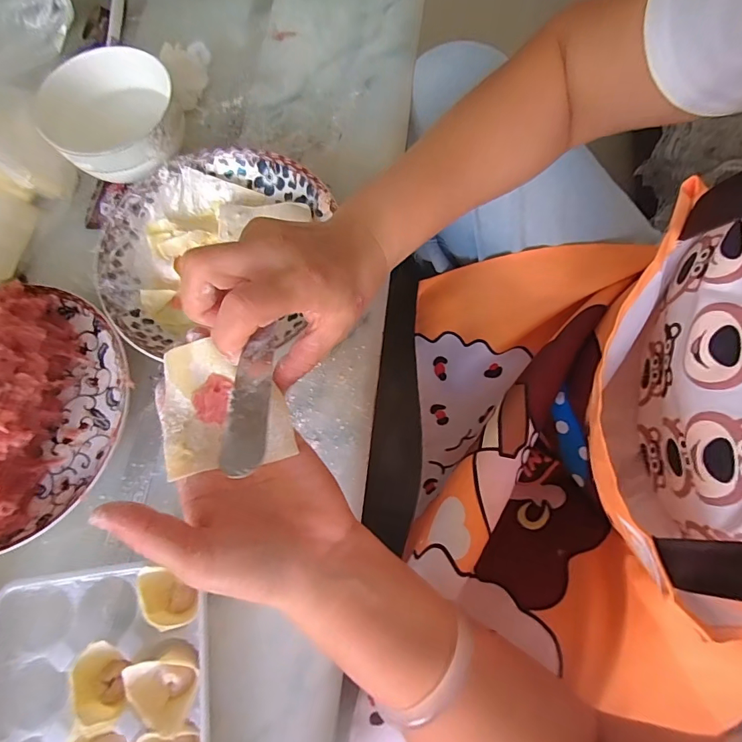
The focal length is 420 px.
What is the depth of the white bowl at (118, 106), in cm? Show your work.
Endpoints: (34, 115), (183, 115)
True size ≈ 13.0 cm
Apparent size = 183 − 34 = 149 px
Distance from the camera = focal length × true size / apparent size = 420 × 13.0 / 149 = 36.6 cm
